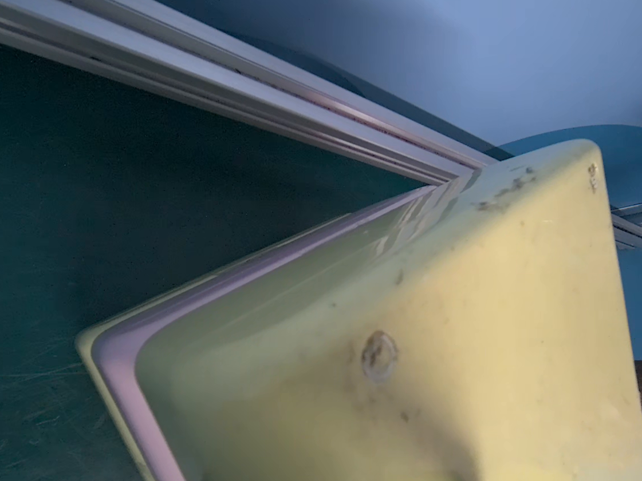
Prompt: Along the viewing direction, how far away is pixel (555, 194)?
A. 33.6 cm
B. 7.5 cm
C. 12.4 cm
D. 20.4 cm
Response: C

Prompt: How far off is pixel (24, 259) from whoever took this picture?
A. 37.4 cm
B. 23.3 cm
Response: B

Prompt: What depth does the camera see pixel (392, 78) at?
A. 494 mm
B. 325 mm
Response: B

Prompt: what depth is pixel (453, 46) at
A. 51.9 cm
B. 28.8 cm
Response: B

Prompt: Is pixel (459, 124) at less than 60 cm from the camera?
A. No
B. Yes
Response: B

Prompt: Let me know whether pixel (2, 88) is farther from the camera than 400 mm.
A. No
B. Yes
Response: A

